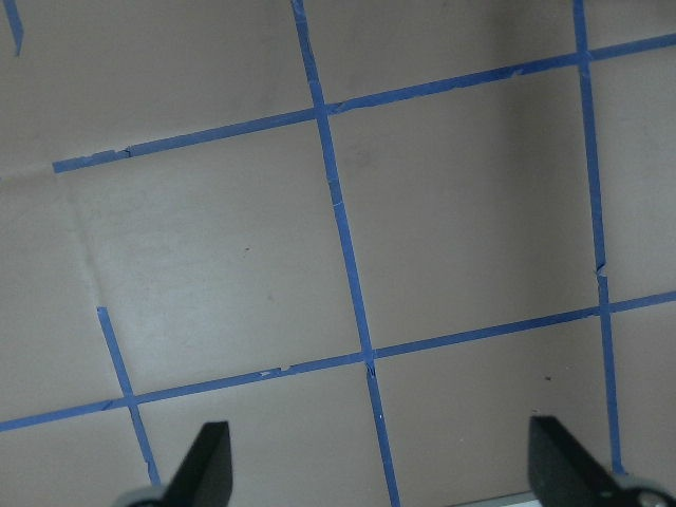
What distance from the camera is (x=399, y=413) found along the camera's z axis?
50.6cm

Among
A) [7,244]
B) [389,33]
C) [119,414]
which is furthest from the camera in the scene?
[119,414]

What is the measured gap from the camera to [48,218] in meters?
0.455

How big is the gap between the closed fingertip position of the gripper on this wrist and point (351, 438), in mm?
378

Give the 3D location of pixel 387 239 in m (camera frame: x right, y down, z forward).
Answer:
(0.041, -0.010, 0.466)

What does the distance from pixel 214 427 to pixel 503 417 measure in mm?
439

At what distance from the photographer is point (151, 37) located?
424 millimetres

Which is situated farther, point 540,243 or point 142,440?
point 142,440

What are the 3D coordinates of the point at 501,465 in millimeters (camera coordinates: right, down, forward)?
(168, 231, 522)

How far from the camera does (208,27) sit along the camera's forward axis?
0.423 meters

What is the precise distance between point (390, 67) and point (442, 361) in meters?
0.288

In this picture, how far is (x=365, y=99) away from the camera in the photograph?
43.8 centimetres

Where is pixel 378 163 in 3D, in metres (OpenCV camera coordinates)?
(0.032, -0.080, 0.450)

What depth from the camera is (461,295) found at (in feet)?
1.572

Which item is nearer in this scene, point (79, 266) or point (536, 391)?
point (79, 266)

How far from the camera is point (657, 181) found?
0.458 meters

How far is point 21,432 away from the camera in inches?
19.77

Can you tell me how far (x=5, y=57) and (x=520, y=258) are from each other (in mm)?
501

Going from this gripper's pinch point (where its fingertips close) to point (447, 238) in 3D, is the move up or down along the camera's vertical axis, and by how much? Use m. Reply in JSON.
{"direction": "up", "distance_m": 0.072}

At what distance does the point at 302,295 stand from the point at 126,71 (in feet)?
0.841

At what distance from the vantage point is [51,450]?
19.99 inches

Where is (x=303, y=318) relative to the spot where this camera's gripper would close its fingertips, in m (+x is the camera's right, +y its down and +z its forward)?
(-0.051, 0.007, 0.322)

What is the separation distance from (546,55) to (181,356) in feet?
1.460

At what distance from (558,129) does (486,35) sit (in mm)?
107

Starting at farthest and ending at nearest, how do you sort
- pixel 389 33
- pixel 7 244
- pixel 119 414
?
pixel 119 414 > pixel 7 244 > pixel 389 33

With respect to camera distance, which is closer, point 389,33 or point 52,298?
point 389,33

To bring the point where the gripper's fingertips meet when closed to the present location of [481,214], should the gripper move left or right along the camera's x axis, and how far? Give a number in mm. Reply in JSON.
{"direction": "right", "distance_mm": 119}
